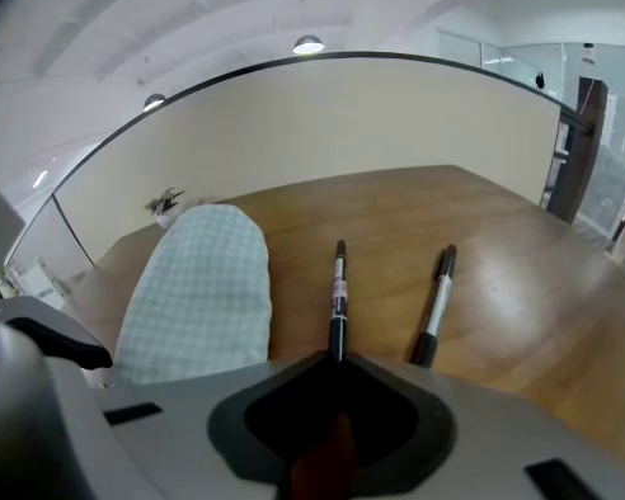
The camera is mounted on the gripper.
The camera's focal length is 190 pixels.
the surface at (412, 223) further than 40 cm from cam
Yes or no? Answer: No.
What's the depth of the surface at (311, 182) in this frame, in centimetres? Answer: Approx. 42.1 cm.
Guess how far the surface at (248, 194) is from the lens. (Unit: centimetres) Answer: Approx. 44.3 cm.
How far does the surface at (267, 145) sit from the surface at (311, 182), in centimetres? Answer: Approx. 12.6 cm.
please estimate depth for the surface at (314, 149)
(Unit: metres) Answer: Approx. 0.396 m.
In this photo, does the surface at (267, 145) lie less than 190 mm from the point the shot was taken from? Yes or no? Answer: No.
